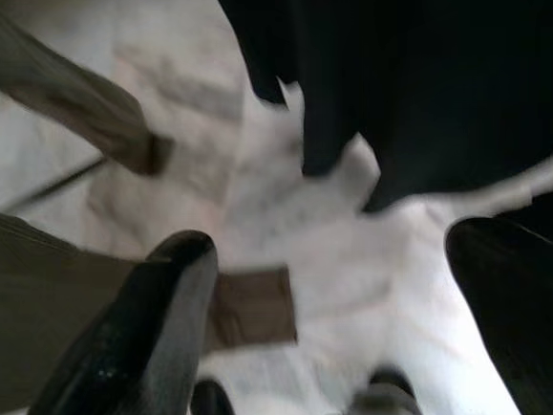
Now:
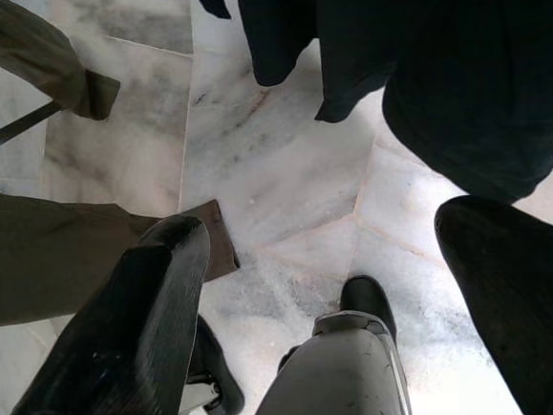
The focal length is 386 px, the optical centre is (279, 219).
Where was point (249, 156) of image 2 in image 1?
[286, 230]
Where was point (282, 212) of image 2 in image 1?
[313, 291]
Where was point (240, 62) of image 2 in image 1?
[284, 139]
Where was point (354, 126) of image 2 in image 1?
[394, 215]
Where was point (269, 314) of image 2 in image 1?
[289, 396]
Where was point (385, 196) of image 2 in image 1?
[420, 288]
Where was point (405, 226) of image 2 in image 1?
[439, 321]
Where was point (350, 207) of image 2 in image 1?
[383, 295]
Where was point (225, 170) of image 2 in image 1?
[261, 241]
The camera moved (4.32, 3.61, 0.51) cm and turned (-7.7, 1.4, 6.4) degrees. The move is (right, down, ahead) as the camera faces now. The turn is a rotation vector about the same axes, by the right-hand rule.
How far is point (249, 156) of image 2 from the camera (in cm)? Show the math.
In image 1: (286, 230)
Lens distortion: small
Corrected for the turn = (286, 230) rotated by (7.7, -1.4, -6.4) degrees = (275, 178)
Disparity in x = 275 - 249 = 26 px
Pixels from centre = 275 - 279 = -4 px
Depth = (focal length * move right - pixels from centre * move ahead) / disparity = (386 * 4.32 - (-4) * 0.51) / 26 = (1667.52 - (-2.04)) / 26 = 1669.56 / 26 = 64.2 cm
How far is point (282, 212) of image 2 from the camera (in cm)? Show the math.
In image 1: (313, 291)
Lens distortion: small
Corrected for the turn = (313, 291) rotated by (7.7, -1.4, -6.4) degrees = (308, 235)
Disparity in x = 308 - 282 = 26 px
Pixels from centre = 308 - 279 = 29 px
Depth = (focal length * move right - pixels from centre * move ahead) / disparity = (386 * 4.32 - 29 * 0.51) / 26 = (1667.52 - 14.79) / 26 = 1652.73 / 26 = 63.6 cm
